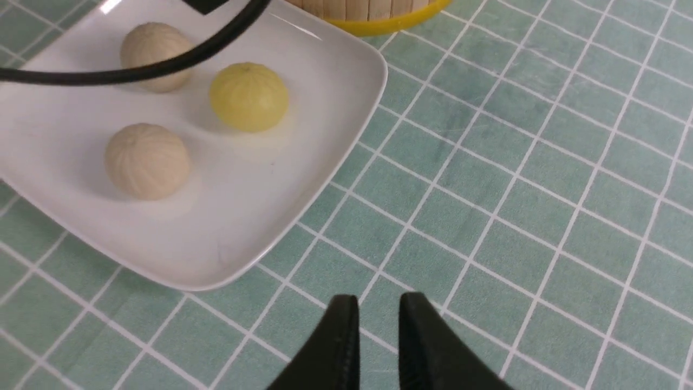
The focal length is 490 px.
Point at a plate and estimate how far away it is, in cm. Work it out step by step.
Pixel: (188, 239)
Edges: (38, 207), (376, 104)
Apparent size = sqrt((376 - 38)^2 + (207 - 104)^2) = 353 px
Real size ≈ 24.2 cm
Depth = focal length * real size / apparent size = 490 * 24.2 / 353 = 33.6 cm
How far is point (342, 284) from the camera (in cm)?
32.9
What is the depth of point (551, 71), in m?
0.41
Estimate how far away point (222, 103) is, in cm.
34.5
